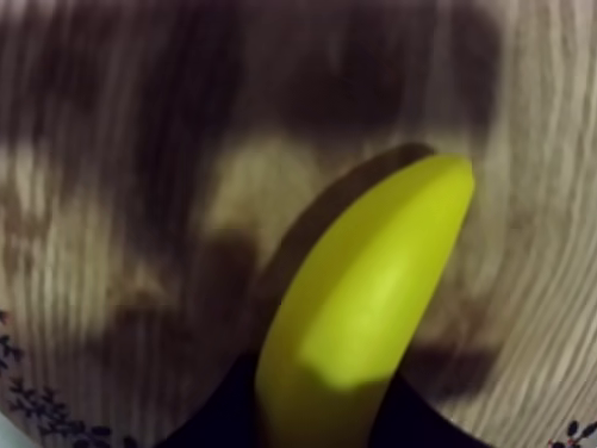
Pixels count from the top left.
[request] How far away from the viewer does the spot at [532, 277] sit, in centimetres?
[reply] 13.0 cm.
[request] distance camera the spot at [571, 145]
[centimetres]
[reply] 11.7 cm.
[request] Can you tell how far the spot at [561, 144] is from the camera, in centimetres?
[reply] 11.6 cm.
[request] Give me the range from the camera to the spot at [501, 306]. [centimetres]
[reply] 13.3 cm.
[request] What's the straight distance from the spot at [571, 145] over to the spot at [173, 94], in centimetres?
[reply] 11.1 cm.
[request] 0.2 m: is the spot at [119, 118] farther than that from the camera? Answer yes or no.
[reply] No.
